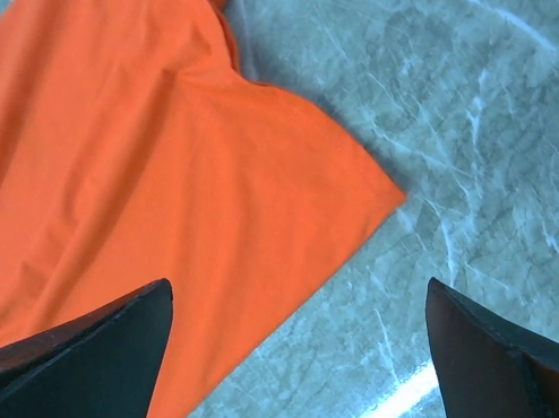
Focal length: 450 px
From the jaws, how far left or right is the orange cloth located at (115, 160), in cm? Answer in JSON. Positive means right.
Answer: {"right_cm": -14.5}
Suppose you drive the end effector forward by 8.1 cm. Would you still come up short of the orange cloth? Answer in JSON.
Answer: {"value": true}
